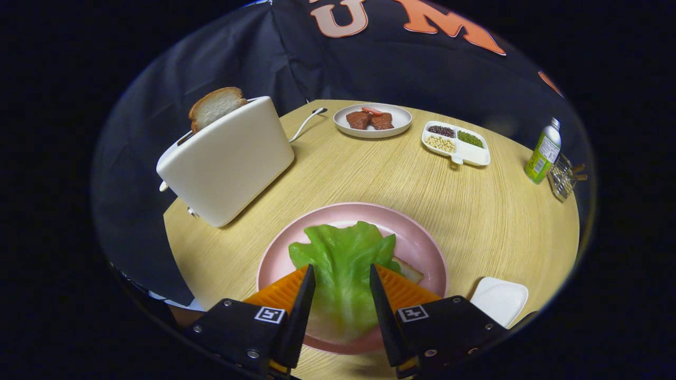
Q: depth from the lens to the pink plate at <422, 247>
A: ~0.163 m
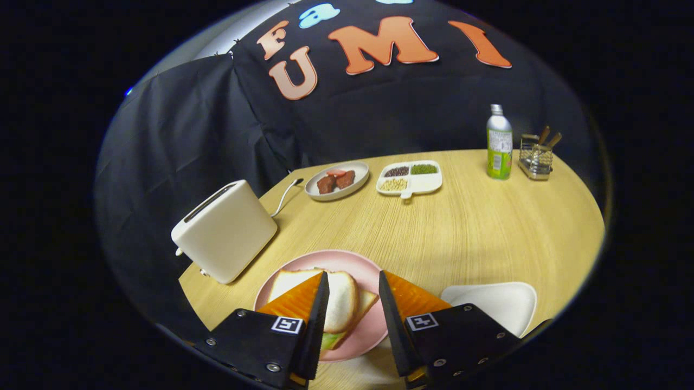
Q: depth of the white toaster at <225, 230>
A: ~0.271 m
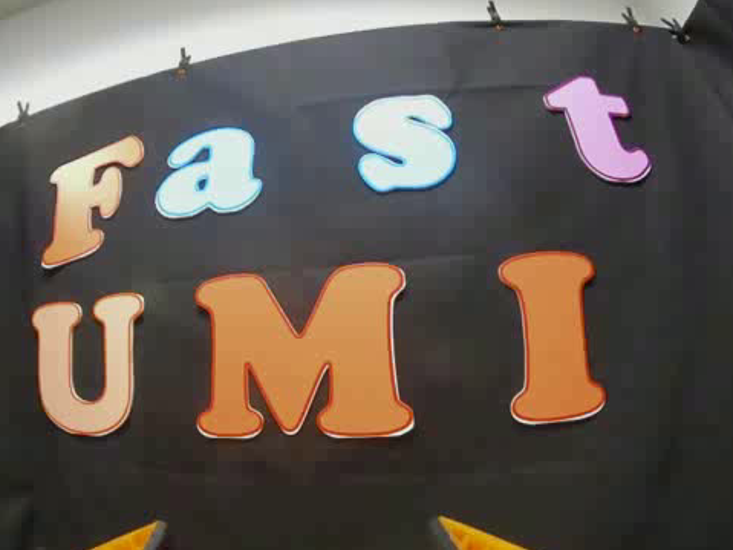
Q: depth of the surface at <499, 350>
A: ~0.803 m
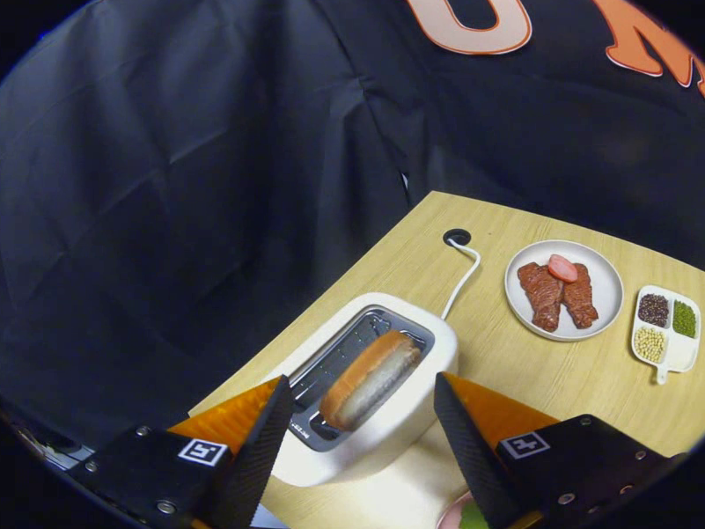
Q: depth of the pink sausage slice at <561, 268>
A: ~0.356 m
